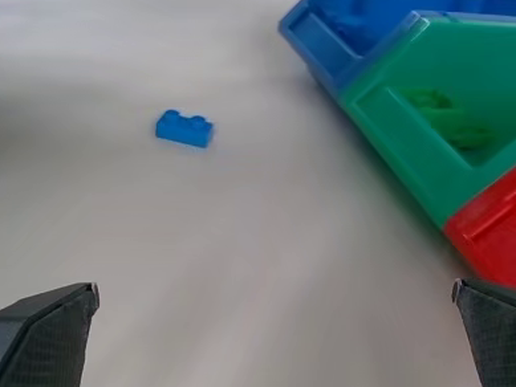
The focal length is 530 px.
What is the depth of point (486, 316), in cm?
9.2
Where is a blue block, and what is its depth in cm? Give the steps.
Location: (191, 130)
Endpoints: (158, 122), (213, 135)
Apparent size = √((213 - 158)² + (135 - 122)²) = 57 px
True size ≈ 3.2 cm
Distance = focal length · true size / apparent size = 530 · 3.2 / 57 = 29.8 cm
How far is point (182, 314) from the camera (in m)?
0.21
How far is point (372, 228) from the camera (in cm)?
26.2
